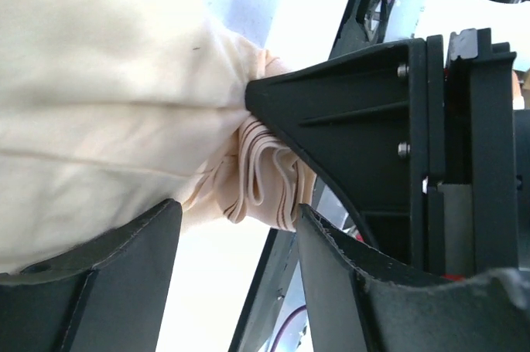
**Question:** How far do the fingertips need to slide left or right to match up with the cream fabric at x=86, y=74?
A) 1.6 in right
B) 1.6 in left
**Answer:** B

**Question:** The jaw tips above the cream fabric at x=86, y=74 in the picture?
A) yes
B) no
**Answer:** B

